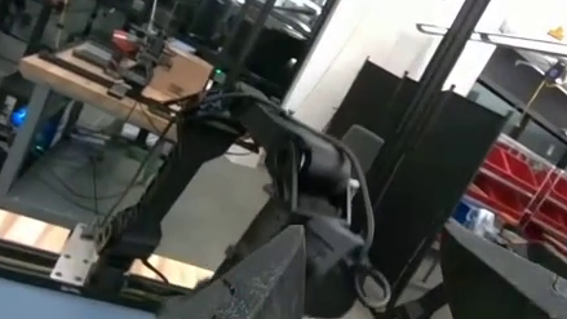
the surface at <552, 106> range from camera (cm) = 421.6
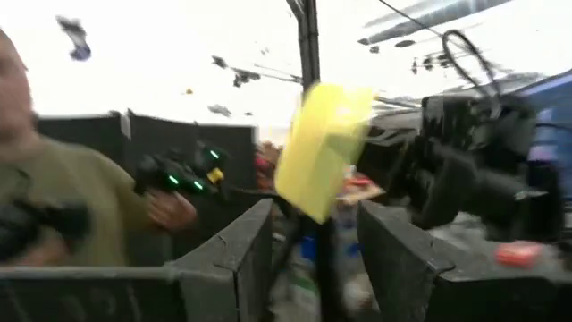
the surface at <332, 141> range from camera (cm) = 20.4
